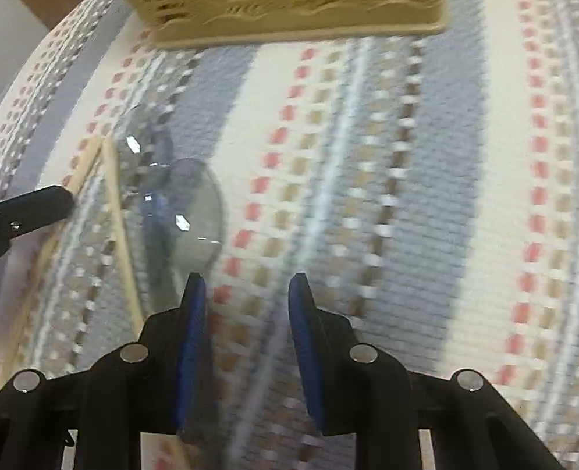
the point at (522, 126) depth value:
14 cm.
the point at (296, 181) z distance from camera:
16 cm.
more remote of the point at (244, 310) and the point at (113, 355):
The point at (244, 310).
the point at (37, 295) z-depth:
17 cm.
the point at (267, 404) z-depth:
14 cm.
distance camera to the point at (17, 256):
18 cm.
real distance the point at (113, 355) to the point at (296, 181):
11 cm.
